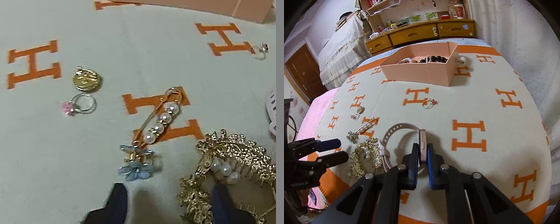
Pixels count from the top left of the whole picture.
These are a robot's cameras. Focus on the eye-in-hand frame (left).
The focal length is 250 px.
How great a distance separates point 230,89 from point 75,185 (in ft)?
0.441

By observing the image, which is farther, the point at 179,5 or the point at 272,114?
the point at 179,5

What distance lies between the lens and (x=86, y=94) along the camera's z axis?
173mm

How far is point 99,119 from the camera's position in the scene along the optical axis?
0.540 ft

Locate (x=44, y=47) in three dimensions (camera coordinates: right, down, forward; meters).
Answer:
(-0.081, -0.056, 0.197)

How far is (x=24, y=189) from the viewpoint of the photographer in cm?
13.8

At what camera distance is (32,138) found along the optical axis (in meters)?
0.155

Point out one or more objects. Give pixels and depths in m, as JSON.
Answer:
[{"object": "ornate gold pearl hair comb", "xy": [233, 162], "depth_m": 0.153}]

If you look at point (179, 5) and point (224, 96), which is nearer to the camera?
point (224, 96)

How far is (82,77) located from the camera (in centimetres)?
17.7

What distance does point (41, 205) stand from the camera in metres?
0.133

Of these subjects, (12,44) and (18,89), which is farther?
(12,44)

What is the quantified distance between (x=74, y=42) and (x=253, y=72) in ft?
0.513

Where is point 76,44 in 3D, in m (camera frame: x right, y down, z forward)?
(-0.053, -0.057, 0.199)

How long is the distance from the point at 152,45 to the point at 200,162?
10.5 centimetres

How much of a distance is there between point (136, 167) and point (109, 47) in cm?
10.4

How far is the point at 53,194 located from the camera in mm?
138

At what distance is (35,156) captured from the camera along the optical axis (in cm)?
14.9
